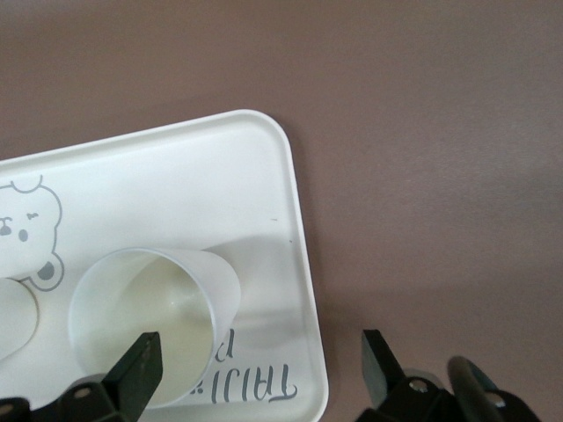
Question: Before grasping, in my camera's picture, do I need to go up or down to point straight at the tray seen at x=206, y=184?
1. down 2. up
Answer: 2. up

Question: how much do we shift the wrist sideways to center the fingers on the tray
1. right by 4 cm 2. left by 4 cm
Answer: 2. left by 4 cm

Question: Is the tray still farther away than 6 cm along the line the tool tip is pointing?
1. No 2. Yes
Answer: 2. Yes

